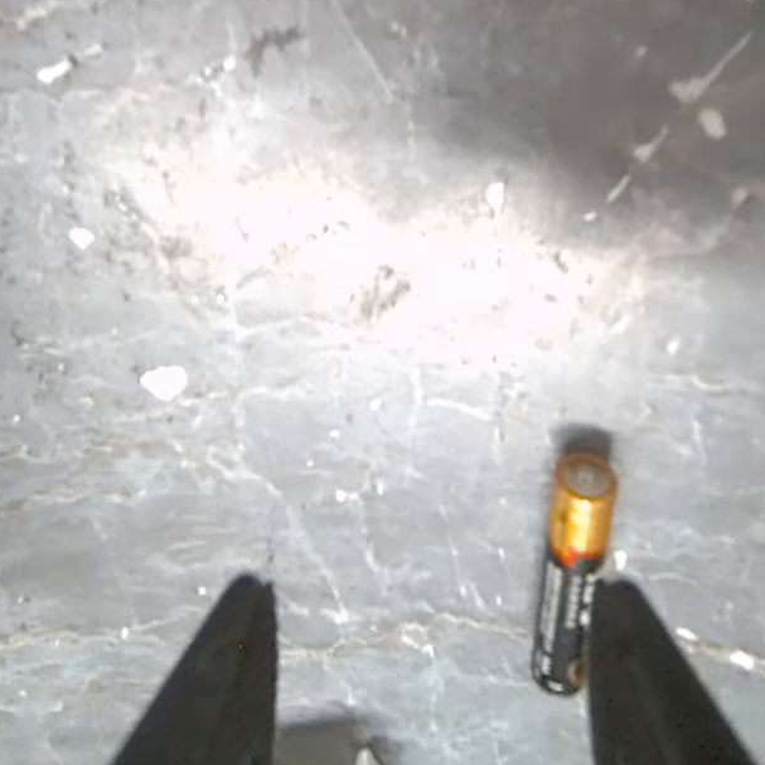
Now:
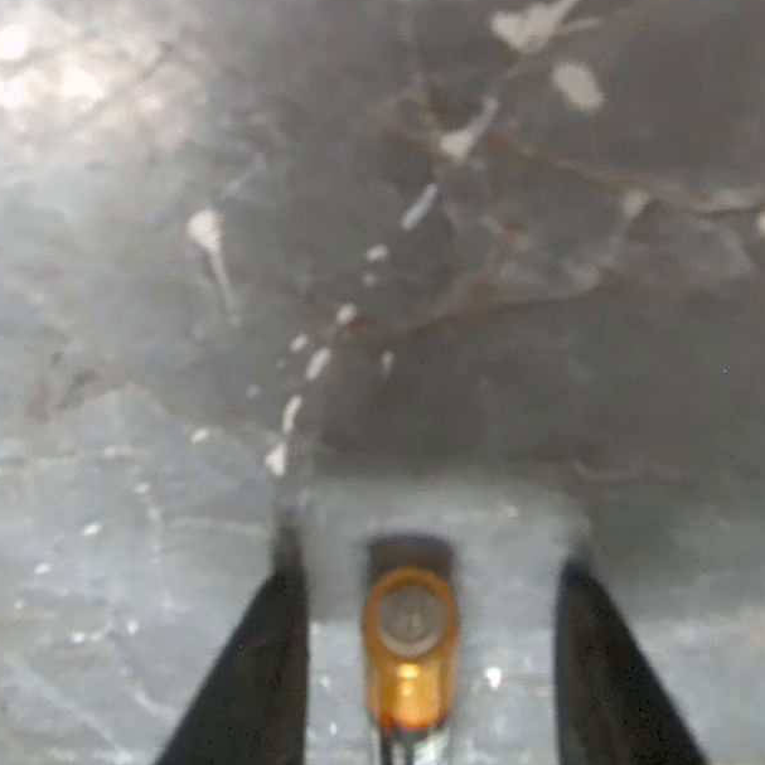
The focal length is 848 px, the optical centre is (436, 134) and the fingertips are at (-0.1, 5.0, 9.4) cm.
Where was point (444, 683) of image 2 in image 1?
[605, 527]
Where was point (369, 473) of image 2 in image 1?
[561, 374]
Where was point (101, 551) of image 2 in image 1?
[376, 422]
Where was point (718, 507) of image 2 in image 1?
out of view
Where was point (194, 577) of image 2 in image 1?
[432, 450]
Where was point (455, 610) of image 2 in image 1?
[606, 483]
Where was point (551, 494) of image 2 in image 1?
[674, 399]
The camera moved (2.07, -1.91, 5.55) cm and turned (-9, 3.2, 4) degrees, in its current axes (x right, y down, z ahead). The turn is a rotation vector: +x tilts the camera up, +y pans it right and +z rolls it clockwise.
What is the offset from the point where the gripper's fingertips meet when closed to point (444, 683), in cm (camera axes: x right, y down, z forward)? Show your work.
In image 1: (605, 527)
Lens distortion: small
With the camera's turn undone = (605, 527) rotated by (9, -3.2, -4) degrees = (569, 362)
Shift in y = 362 - 683 = -321 px
Pixels from centre = 362 - 134 = 228 px
Depth = (focal length * move down - pixels from centre * move ahead) / shift = (848 * (-1.91) - 228 * 5.55) / (-321) = (-1619.68 - 1265.4) / (-321) = -2885.08 / (-321) = 9.0 cm
Right of the camera: about 0.1 cm
Down from the camera: about 5.5 cm
From the fingertips = (right, down, depth) - fingertips = (0.1, 5.5, 9.0) - (-0.1, 5.0, 9.4) = (0.2, 0.5, -0.4) cm
Would the fingertips close on that exact spot? yes
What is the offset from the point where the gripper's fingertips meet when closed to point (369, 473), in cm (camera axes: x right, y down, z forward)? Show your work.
In image 1: (561, 374)
Lens distortion: small
With the camera's turn undone = (561, 374) rotated by (9, -3.2, -4) degrees = (521, 227)
Shift in y = 227 - 473 = -246 px
Pixels from centre = 227 - 134 = 93 px
Depth = (focal length * move down - pixels from centre * move ahead) / shift = (848 * (-1.91) - 93 * 5.55) / (-246) = (-1619.68 - 516.15) / (-246) = -2135.83 / (-246) = 8.7 cm
Right of the camera: about -0.7 cm
Down from the camera: about 3.3 cm
From the fingertips = (right, down, depth) - fingertips = (-0.7, 3.3, 8.7) - (-0.1, 5.0, 9.4) = (-0.6, -1.7, -0.7) cm
Would the fingertips close on that exact spot? no
